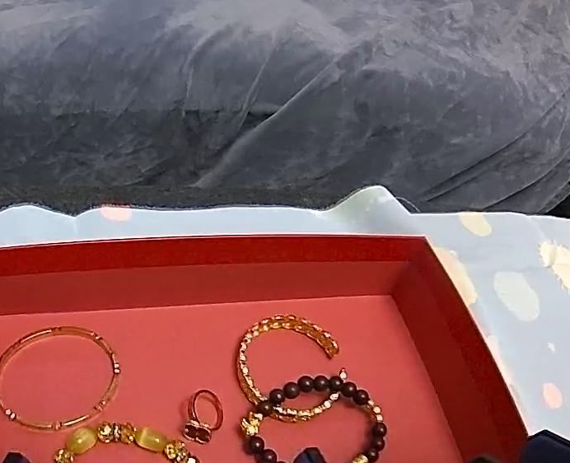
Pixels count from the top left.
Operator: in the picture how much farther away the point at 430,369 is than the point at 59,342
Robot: roughly 4.9 cm
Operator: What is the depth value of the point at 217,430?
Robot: roughly 21.5 cm
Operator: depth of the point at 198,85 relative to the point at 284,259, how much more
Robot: roughly 44.1 cm
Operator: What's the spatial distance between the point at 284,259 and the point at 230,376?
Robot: roughly 6.6 cm
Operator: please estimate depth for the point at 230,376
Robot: roughly 23.8 cm
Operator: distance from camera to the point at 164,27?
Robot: roughly 69.2 cm
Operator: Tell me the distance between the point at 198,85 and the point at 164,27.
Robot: roughly 10.4 cm
